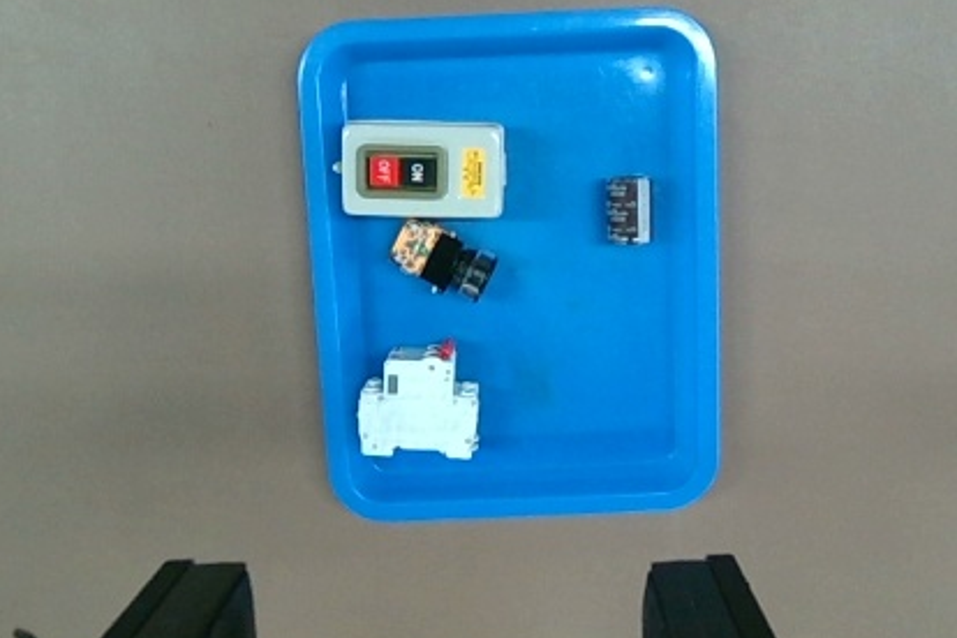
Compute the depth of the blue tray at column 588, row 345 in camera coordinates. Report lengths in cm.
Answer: I'd say 62.4 centimeters.
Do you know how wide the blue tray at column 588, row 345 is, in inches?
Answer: My estimate is 10.4 inches.
